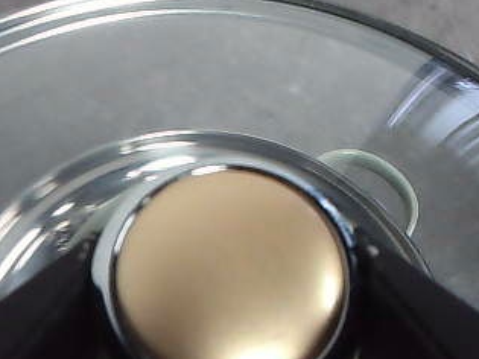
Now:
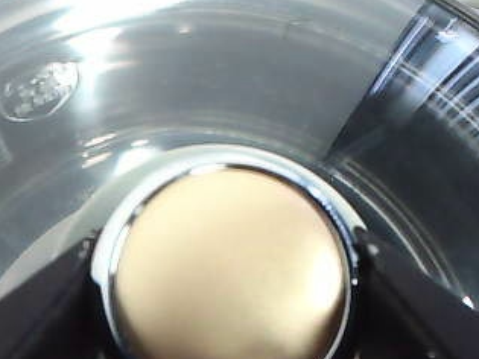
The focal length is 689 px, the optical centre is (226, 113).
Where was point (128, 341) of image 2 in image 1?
moved
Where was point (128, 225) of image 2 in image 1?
moved
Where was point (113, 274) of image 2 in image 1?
moved
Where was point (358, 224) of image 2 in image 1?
moved
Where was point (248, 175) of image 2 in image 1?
moved
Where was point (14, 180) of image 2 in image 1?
hidden
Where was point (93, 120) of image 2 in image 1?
hidden
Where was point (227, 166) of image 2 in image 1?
moved
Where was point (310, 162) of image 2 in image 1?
hidden
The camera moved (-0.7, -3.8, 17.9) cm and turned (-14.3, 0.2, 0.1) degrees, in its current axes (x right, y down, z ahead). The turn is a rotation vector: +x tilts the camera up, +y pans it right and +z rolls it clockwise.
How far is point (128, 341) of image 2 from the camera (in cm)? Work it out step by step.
Match in image 1: it moved, so can't triangulate
Estimated depth ≈ 10.0 cm
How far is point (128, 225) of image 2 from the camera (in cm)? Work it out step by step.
Match in image 1: it moved, so can't triangulate
Estimated depth ≈ 10.9 cm
